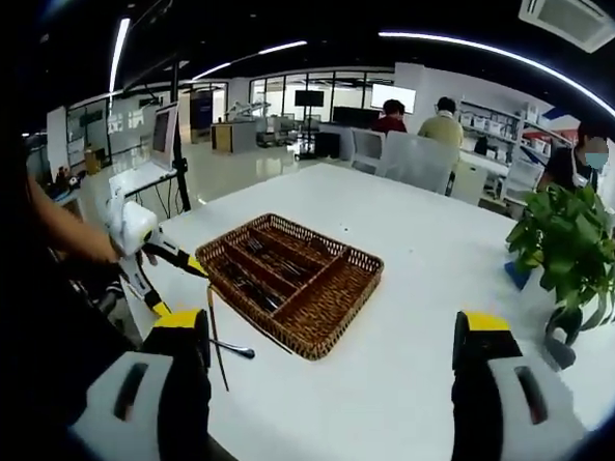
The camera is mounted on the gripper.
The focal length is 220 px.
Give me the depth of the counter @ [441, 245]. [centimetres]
57.4
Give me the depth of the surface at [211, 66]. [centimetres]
447.9
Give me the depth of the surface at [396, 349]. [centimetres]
31.4
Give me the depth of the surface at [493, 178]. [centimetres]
196.2
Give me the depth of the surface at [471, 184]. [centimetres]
208.1
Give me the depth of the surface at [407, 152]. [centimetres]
111.8
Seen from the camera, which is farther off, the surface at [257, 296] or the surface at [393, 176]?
surface at [393, 176]
